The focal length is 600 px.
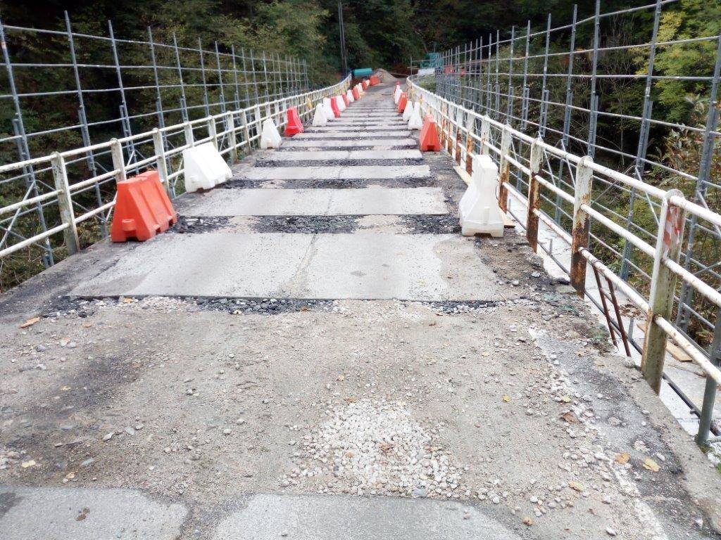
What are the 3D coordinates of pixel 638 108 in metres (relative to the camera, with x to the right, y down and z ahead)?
(10.29, -5.97, 22.03)

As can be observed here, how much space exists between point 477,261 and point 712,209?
3.38 m

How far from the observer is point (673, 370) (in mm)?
4926

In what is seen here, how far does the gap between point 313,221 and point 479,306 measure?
366 cm

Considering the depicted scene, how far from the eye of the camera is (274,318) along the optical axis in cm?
503

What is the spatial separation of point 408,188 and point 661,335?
7033 mm

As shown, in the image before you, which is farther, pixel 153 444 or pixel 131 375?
pixel 131 375

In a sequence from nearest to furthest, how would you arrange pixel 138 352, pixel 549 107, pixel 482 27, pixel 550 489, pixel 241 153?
pixel 550 489
pixel 138 352
pixel 241 153
pixel 549 107
pixel 482 27

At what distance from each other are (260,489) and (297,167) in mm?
10733

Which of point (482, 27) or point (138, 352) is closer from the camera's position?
point (138, 352)

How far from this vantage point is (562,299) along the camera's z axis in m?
5.20

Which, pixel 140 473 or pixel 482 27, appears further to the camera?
pixel 482 27

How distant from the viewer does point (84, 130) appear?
1220cm

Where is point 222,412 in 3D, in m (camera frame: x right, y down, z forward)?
(-0.84, 0.87, 3.65)

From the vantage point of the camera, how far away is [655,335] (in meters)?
3.69

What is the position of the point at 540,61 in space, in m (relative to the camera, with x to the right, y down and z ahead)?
(7.76, -9.01, 25.73)

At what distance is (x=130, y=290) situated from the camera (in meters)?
5.71

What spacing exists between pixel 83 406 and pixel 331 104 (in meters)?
26.6

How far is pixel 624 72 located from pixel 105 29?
71.1 ft

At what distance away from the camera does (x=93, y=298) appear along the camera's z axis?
5.55m

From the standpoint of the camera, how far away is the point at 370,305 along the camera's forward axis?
527 cm

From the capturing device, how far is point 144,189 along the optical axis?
293 inches

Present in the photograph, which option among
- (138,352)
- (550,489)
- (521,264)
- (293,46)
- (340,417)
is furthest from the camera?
(293,46)
